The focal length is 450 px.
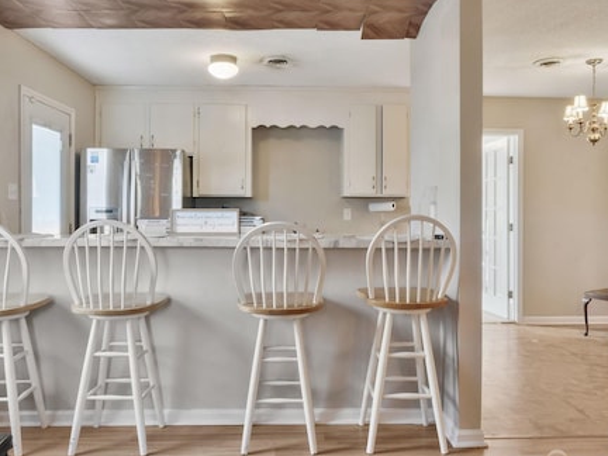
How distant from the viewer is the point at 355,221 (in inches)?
186

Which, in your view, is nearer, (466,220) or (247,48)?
(466,220)

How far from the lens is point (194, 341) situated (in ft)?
8.01

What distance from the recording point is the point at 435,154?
257 centimetres

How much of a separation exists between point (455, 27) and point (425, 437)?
2044mm

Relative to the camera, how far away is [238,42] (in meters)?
3.22

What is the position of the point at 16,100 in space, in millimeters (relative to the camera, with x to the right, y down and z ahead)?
(-1974, -876, 3060)

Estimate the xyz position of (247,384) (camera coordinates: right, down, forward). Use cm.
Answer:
(-30, 83, 246)

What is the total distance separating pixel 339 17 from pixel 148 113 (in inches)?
97.8

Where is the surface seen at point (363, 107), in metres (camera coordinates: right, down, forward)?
(0.59, -1.20, 4.43)

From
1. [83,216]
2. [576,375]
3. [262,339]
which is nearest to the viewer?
[262,339]

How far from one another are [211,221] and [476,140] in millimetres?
1504

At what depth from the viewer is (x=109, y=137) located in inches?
174

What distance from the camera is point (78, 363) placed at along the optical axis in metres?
2.43

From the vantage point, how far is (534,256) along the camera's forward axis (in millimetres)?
4685

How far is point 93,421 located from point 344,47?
2.86 metres

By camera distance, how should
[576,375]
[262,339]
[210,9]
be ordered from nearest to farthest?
[262,339], [210,9], [576,375]

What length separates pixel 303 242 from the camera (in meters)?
2.28

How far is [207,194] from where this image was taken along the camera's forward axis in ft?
14.7

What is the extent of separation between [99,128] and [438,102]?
337 cm

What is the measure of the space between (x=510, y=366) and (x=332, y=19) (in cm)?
276

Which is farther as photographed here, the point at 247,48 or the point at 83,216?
the point at 83,216
